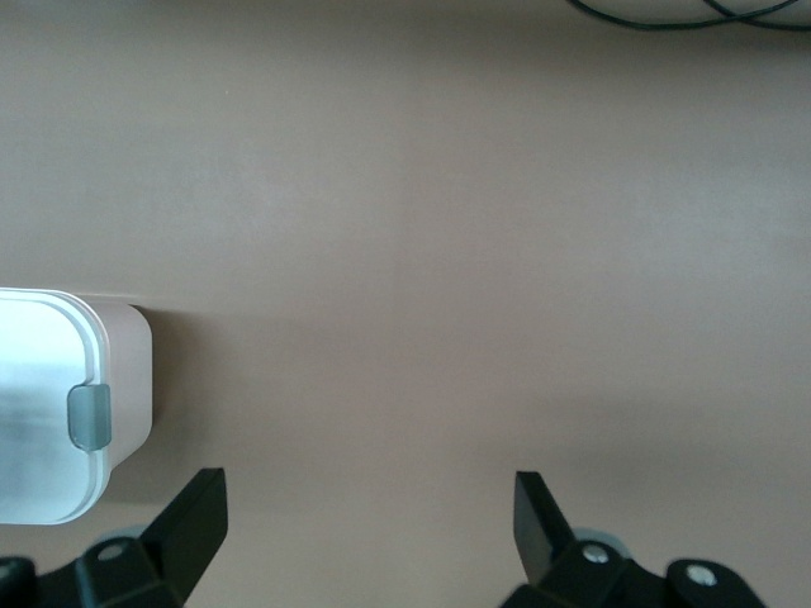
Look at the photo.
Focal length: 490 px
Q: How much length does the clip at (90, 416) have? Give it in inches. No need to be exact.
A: Best guess, 3 inches.
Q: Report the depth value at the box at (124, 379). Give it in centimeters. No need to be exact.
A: The depth is 54 centimeters.
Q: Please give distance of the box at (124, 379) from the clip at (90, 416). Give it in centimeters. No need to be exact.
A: About 7 centimeters, straight-line.
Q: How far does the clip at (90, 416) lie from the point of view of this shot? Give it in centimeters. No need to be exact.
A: I'd estimate 48 centimeters.
